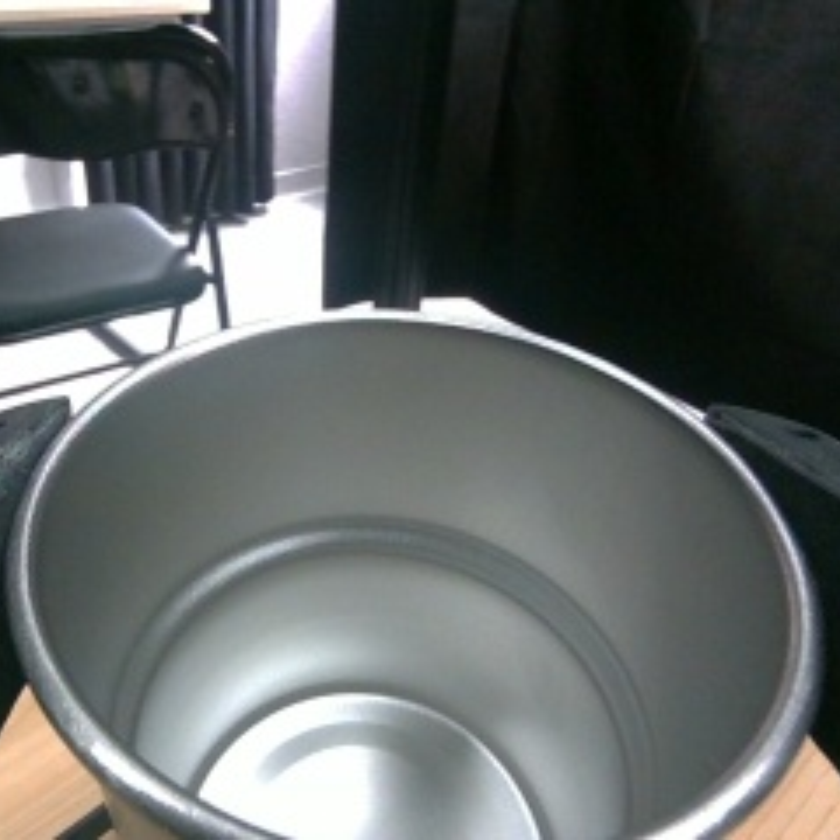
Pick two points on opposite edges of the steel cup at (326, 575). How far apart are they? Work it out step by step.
Physical size ≈ 7.6 cm
Edges: (12, 575), (806, 575)
Size in the image = 806 - 12 = 794 px
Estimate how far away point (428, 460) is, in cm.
11.6
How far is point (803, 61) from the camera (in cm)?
105.4
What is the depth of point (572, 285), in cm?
149.2
